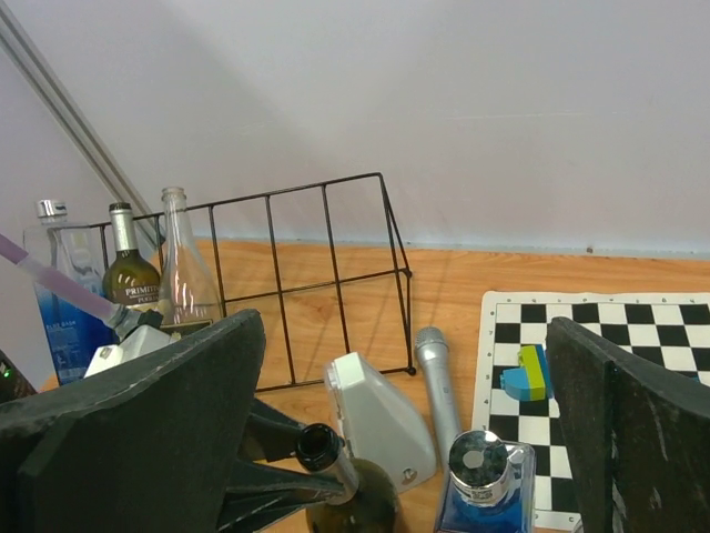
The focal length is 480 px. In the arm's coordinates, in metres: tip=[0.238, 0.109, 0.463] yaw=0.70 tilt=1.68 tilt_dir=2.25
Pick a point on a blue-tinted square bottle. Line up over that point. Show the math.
Blue-tinted square bottle: pixel (486, 504)
Where the gripper would land: (462, 517)
Offset right in the picture ≈ 0.014 m
Offset up in the picture ≈ 0.003 m
Picture right, in the arm's axes = (cos(yaw), sin(yaw)) = (cos(0.70), sin(0.70)) = (0.765, 0.644)
Picture up, in the arm's axes = (-sin(yaw), cos(yaw)) = (-0.644, 0.765)
Move = offset right × picture right + offset up × picture up = 0.014 × (0.765, 0.644) + 0.003 × (-0.644, 0.765) = (0.009, 0.011) m
New position = tip + move = (0.238, 0.109) + (0.009, 0.011) = (0.247, 0.120) m
Distance to move = √(0.009² + 0.011²) = 0.014 m
Lined up before moving (within 0.02 m)? 0.014 < 0.02, so yes
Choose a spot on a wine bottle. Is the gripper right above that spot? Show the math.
Wine bottle: pixel (365, 510)
Where the gripper would land: (462, 517)
Offset right in the picture ≈ -0.078 m
Offset up in the picture ≈ 0.030 m
Picture right, in the arm's axes = (cos(yaw), sin(yaw)) = (cos(0.70), sin(0.70)) = (0.765, 0.644)
Picture up, in the arm's axes = (-sin(yaw), cos(yaw)) = (-0.644, 0.765)
Move = offset right × picture right + offset up × picture up = -0.078 × (0.765, 0.644) + 0.030 × (-0.644, 0.765) = (-0.079, -0.027) m
New position = tip + move = (0.238, 0.109) + (-0.079, -0.027) = (0.159, 0.082) m
Distance to move = √((-0.079)² + (-0.027)²) = 0.083 m
Lined up (within 0.02 m)? 0.083 ≥ 0.02, so no
